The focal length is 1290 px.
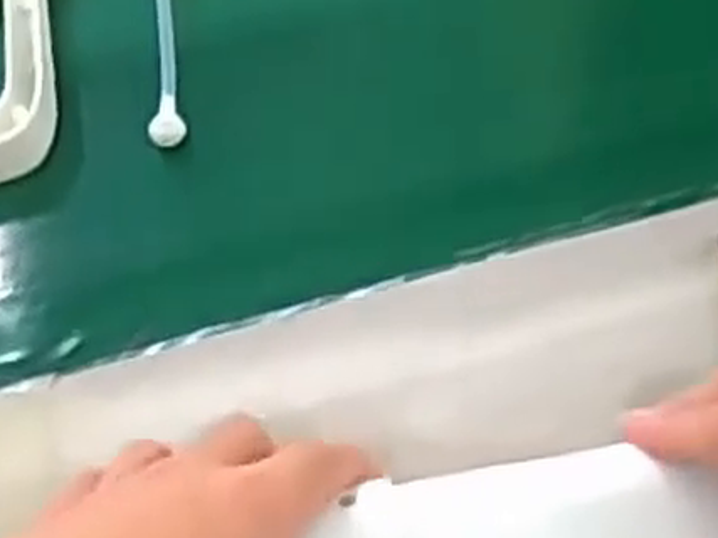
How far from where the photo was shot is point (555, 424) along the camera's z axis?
446 millimetres

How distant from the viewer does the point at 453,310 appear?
1.547ft

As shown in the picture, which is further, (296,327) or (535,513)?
(296,327)

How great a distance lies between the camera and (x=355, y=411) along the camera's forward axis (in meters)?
0.448

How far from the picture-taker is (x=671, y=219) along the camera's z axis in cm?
48.3

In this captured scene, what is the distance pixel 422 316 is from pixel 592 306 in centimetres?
6.2

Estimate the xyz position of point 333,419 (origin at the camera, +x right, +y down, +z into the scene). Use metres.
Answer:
(-0.008, 0.051, 0.445)

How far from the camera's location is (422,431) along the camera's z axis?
0.446 metres

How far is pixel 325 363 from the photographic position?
1.507 feet

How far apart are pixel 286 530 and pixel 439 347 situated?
0.404ft

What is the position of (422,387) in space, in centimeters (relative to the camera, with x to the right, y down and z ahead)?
(2.2, 4.1, 45.3)

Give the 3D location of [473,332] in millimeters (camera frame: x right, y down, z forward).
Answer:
(41, 22, 465)

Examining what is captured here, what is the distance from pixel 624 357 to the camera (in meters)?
0.458

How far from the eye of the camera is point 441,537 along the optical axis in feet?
1.229

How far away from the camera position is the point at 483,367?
0.457m

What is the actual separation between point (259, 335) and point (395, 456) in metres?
0.072

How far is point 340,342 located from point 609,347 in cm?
9.6

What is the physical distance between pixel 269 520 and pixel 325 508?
0.118ft

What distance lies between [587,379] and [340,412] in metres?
0.087
